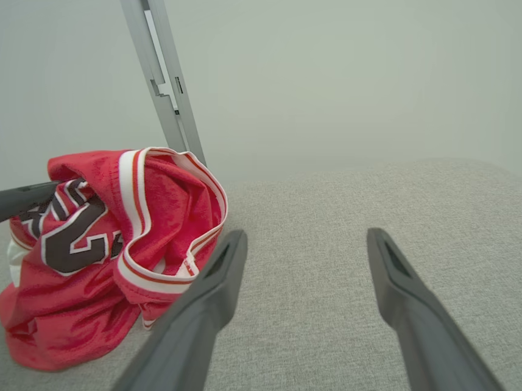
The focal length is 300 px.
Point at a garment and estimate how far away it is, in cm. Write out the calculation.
Location: (113, 244)
Endpoints: (27, 365), (168, 149)
Size in pixels = √((168 - 27)² + (365 - 149)²) = 258 px
True size ≈ 19.7 cm
Depth = focal length · true size / size in pixels = 300 · 19.7 / 258 = 22.9 cm
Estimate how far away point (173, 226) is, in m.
0.252
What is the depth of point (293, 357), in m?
0.210
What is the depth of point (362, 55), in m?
0.671
